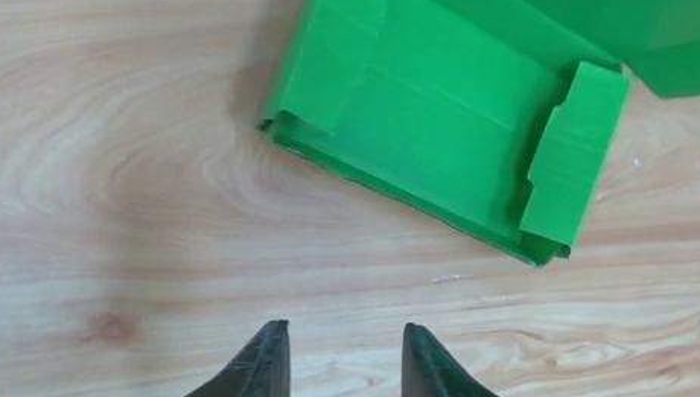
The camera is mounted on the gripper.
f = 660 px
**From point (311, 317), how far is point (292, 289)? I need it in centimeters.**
1.3cm.

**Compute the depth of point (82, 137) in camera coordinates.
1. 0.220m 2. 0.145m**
1

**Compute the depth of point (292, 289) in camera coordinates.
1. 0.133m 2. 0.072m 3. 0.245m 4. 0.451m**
3

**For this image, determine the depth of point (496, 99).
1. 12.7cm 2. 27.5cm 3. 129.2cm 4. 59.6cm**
2

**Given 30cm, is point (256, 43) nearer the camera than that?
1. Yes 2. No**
1

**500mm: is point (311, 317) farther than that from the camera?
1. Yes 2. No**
2

